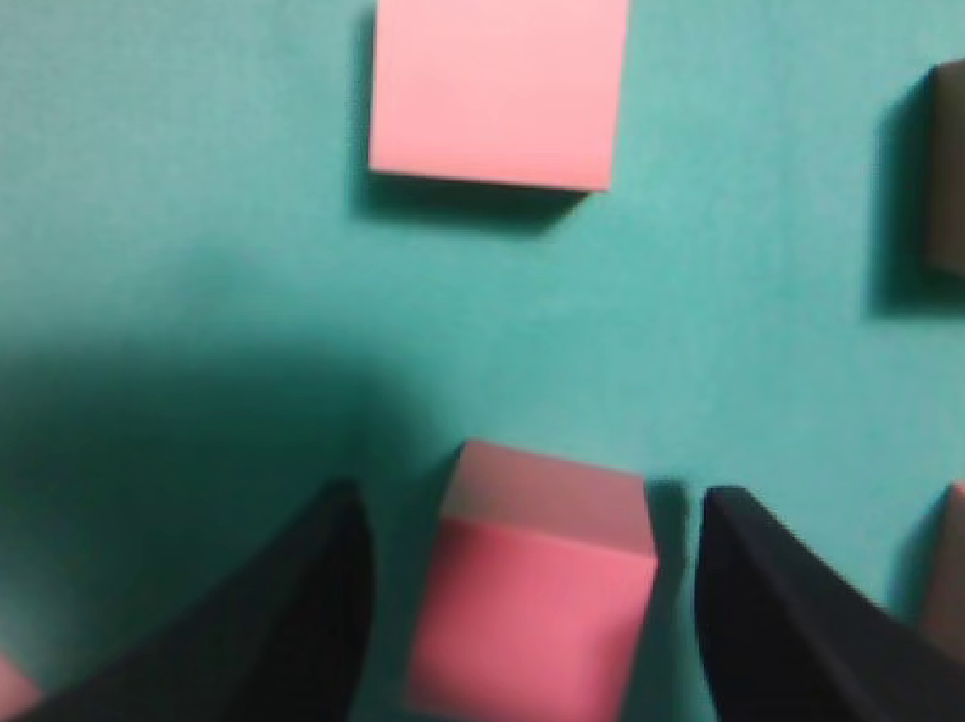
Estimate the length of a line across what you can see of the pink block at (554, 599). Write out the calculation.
Physical size ≈ 3.0 cm
Opposite edges: (430, 572), (644, 619)
Size in pixels = √((644 - 430)² + (619 - 572)²) = 219 px
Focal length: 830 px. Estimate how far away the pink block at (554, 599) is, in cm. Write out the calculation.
Depth = focal length · physical size / size in pixels = 830 · 3.0 / 219 = 11.4 cm
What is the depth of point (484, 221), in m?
0.134
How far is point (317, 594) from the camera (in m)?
0.092
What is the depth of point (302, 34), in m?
0.132
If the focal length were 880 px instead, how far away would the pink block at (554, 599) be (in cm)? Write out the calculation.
Depth = focal length · physical size / size in pixels = 880 · 3.0 / 219 = 12.1 cm
